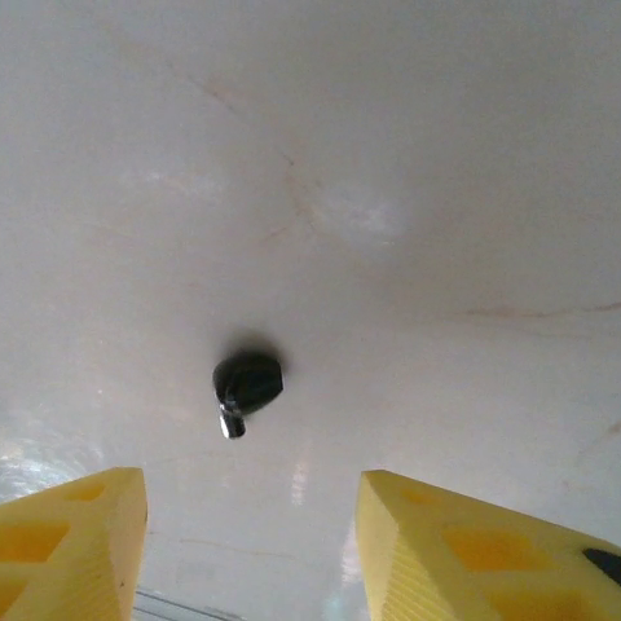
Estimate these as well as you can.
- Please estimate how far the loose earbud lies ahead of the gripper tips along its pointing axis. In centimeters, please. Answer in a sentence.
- The fingertips would draw even with the loose earbud after a forward move of 2.8 cm.
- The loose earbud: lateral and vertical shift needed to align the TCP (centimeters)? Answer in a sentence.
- To point right at the loose earbud, I need to shift 0.1 cm left and 0.4 cm up.
